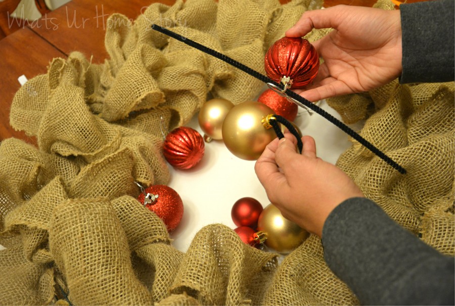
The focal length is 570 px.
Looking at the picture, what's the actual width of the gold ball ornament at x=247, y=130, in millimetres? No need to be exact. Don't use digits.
sixty-two millimetres
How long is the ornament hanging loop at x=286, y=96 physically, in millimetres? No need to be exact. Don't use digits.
fifty-six millimetres
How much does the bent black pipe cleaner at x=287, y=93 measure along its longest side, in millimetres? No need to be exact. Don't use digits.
two hundred ninety-three millimetres
